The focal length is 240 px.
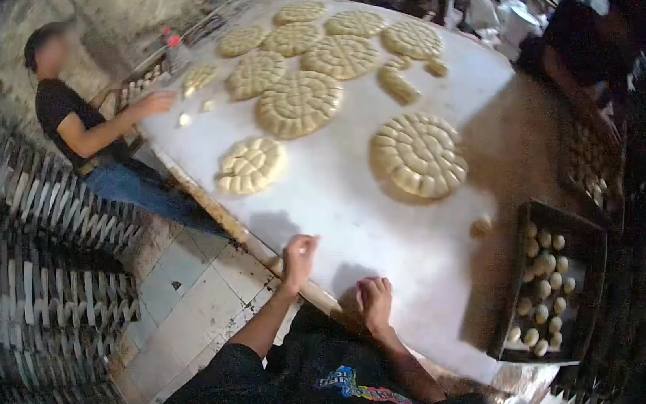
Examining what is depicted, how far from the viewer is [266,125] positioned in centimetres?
69.6

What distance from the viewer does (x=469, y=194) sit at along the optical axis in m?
0.53

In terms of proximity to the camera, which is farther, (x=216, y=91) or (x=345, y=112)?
(x=216, y=91)

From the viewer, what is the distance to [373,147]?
0.62 m

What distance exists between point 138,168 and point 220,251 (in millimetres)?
974

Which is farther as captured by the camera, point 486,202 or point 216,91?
point 216,91

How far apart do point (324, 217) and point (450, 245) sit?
32.0cm

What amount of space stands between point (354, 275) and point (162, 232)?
184.1 centimetres

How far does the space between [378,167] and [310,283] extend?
0.32 m

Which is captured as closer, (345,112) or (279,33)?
(345,112)

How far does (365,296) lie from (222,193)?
0.47 metres

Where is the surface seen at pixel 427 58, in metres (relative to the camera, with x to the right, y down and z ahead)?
(0.395, -0.525, 0.720)

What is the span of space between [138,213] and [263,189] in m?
1.80

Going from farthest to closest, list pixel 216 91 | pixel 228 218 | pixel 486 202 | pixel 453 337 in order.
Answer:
pixel 216 91 > pixel 228 218 > pixel 486 202 > pixel 453 337

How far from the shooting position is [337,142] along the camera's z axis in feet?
2.09

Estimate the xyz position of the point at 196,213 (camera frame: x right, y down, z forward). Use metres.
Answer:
(-0.960, 0.088, 1.673)

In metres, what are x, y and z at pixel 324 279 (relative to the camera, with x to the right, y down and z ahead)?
(0.006, 0.192, 0.583)

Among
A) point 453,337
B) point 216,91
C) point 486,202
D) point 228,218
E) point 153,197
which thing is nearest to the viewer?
point 453,337

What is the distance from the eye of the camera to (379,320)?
1.483 feet

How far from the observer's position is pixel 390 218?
0.56 m

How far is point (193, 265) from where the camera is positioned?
1.58m

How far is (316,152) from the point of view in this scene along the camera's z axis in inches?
25.07

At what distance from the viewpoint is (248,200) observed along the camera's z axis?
644 mm
